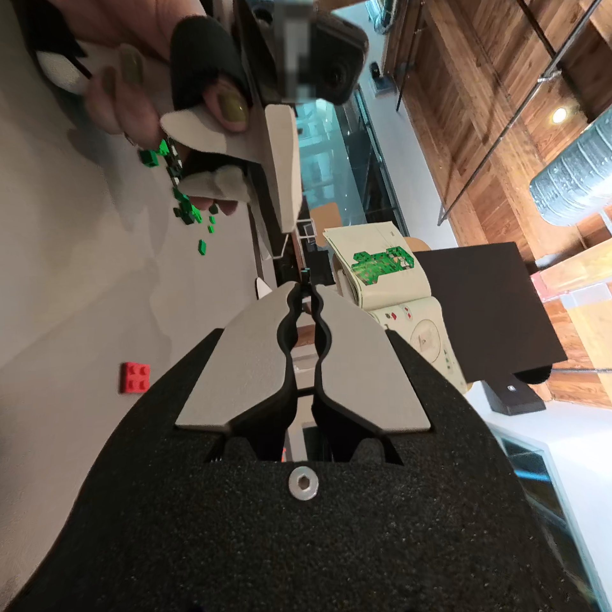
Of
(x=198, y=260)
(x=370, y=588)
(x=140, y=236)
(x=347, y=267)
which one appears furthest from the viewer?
(x=347, y=267)

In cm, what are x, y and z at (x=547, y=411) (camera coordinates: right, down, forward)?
(274.8, 120.0, 292.6)

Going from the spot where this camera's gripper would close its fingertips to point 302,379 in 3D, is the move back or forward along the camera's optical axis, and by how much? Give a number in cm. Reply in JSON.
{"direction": "forward", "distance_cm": 371.6}

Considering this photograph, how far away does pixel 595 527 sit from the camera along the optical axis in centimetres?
200.6

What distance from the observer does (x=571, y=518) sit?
2.06 metres

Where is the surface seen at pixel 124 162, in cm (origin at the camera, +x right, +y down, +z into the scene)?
(-12.5, -9.9, 17.7)

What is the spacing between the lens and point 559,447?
85.07 inches

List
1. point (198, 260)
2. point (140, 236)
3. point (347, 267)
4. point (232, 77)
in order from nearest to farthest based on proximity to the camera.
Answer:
1. point (232, 77)
2. point (140, 236)
3. point (198, 260)
4. point (347, 267)

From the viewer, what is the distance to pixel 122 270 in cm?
15.4

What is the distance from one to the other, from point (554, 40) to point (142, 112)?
13.257 feet

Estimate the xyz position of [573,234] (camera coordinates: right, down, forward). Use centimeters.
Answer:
(258.6, -69.1, 247.8)

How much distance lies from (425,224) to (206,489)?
4685mm

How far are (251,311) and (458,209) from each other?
4.85 m

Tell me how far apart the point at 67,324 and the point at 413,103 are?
6068 mm

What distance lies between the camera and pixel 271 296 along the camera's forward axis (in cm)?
11.2

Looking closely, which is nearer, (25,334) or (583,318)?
(25,334)

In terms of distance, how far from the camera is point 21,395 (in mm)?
93

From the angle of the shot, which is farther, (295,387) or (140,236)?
(140,236)

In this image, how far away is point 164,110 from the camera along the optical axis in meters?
0.14

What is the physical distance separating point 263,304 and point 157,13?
5.78 inches

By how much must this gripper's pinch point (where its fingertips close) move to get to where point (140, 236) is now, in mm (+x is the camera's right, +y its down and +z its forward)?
(-114, -38, 33)

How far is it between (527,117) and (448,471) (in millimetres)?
4207

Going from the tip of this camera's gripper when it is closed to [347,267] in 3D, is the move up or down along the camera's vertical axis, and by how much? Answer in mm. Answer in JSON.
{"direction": "up", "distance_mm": 62}

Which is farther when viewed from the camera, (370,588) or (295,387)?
(295,387)

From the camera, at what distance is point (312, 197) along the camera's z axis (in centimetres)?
466.3

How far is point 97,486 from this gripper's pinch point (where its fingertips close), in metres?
0.11

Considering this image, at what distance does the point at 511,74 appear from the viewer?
9.469ft
